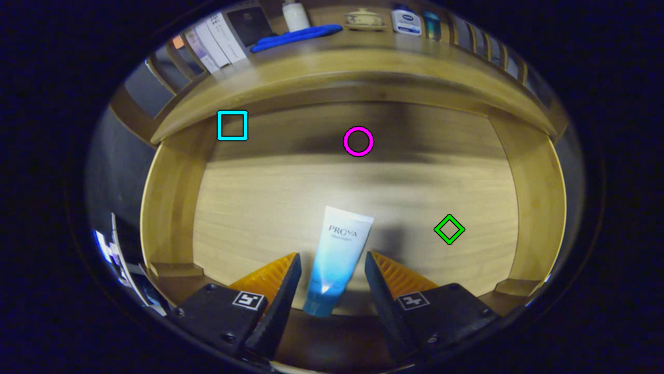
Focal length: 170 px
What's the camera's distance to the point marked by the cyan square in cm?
That's 25.0 cm.

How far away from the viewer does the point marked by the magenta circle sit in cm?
I'd estimate 19.7 cm.

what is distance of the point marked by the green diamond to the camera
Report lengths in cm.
The camera is 14.6 cm from the point marked by the green diamond.

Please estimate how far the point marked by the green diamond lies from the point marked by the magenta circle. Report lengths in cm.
Close to 15.9 cm.

